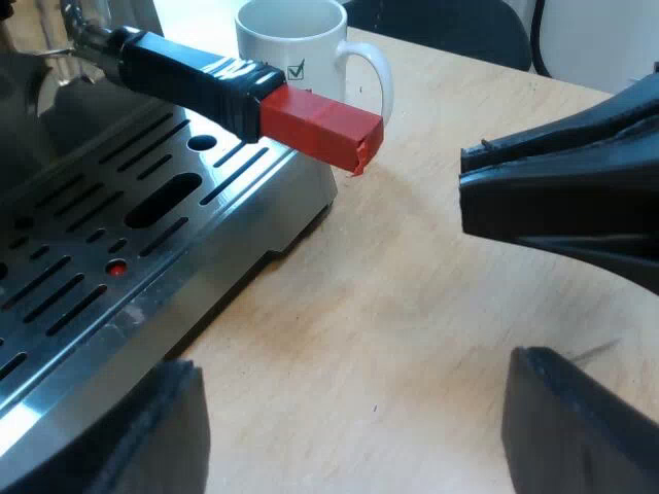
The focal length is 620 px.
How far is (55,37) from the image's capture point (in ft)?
0.910

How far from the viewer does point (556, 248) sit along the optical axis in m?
0.204

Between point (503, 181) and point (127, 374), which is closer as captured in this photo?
point (503, 181)

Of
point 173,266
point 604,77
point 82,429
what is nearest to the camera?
point 82,429

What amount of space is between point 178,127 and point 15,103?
0.331 feet

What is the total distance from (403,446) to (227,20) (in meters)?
0.515

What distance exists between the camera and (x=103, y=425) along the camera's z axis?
0.091 m

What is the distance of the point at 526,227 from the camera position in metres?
0.204

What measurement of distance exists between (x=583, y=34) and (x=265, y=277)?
1.139 meters

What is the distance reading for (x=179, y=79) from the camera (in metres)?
0.257

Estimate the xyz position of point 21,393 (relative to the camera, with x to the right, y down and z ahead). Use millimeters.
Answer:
(-135, 56, 268)

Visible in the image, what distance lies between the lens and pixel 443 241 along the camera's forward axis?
422mm

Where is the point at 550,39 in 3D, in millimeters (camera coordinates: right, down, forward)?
(446, -469, 1321)

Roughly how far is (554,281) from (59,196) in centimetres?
30.3

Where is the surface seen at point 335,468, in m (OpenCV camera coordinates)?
(-0.001, 0.100, 0.304)

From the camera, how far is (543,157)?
8.06 inches

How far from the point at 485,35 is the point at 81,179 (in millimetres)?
834

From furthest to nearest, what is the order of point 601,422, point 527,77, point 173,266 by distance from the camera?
1. point 527,77
2. point 173,266
3. point 601,422

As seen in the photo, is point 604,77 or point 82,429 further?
point 604,77

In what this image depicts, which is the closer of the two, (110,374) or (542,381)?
(542,381)

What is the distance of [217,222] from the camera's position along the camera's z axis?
34.6 cm

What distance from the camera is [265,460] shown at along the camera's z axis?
0.307 metres

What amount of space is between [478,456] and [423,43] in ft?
2.745
